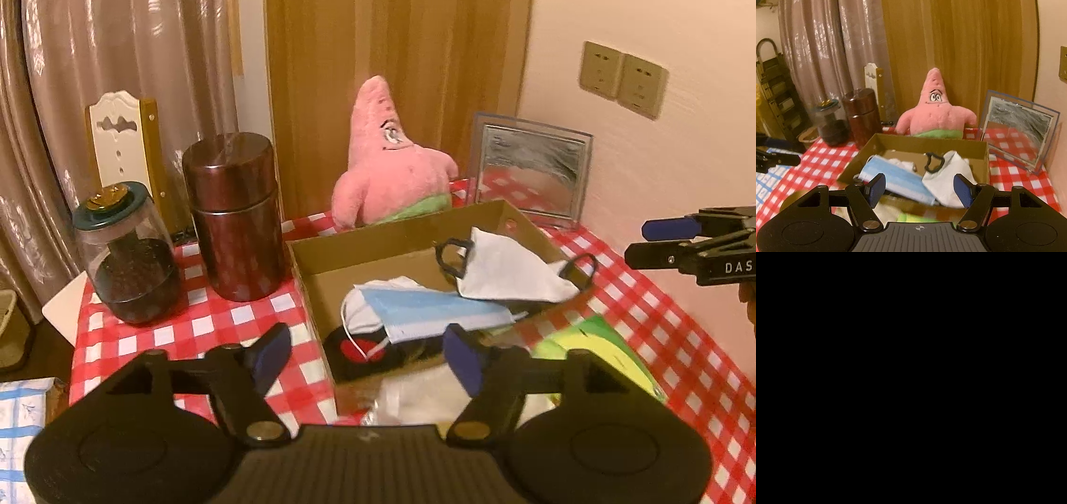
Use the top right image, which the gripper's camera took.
At what distance from the camera does the pink starfish plushie at <938, 115> appear?
(A) 287 mm
(B) 437 mm
Answer: (B) 437 mm
Please report the distance between the lens and the spot at <874, 19>.
(A) 1197 mm
(B) 1725 mm
(C) 830 mm
Answer: (A) 1197 mm
distance from the spot at <874, 19> to the pink starfish plushie at <938, 115>?
(A) 683 mm
(B) 1244 mm
Answer: (B) 1244 mm
